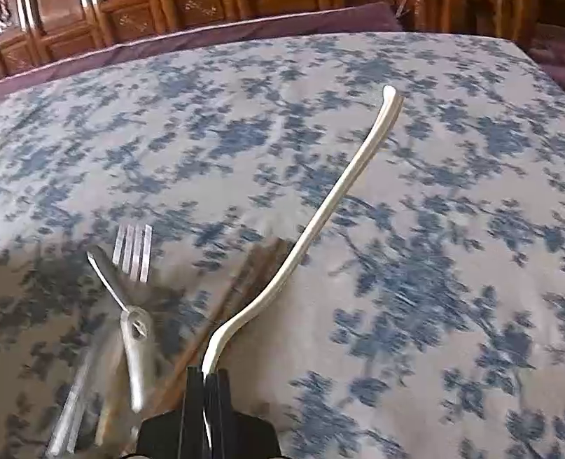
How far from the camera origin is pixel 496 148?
0.32 metres

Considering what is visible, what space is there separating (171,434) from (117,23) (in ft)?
4.54

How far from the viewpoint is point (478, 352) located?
19.4cm

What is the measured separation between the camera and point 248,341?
21.4 cm

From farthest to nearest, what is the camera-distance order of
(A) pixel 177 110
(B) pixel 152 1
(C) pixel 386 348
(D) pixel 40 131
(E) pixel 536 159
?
1. (B) pixel 152 1
2. (D) pixel 40 131
3. (A) pixel 177 110
4. (E) pixel 536 159
5. (C) pixel 386 348

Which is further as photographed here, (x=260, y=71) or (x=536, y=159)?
(x=260, y=71)

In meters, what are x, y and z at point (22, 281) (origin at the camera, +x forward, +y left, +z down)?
(0.269, 0.186, 0.035)

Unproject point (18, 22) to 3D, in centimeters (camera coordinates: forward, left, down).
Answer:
(118.5, 87.8, -77.1)

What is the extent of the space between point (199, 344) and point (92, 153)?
271 mm

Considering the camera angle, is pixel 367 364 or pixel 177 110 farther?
pixel 177 110

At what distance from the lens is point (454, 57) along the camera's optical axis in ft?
1.57

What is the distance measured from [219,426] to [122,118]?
1.402 ft

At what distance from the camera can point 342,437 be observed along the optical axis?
6.73 inches

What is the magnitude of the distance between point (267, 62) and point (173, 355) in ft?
1.33

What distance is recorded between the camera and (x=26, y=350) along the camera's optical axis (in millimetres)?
221

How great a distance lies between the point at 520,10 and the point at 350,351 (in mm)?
661

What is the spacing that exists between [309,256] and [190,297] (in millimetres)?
74

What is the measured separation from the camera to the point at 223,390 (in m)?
0.11

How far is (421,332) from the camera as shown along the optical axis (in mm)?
208

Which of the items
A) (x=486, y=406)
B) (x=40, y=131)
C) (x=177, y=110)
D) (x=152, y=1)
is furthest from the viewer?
(x=152, y=1)

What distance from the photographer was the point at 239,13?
1134mm

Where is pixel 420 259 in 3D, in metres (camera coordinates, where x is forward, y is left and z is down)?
(0.244, -0.081, 0.016)
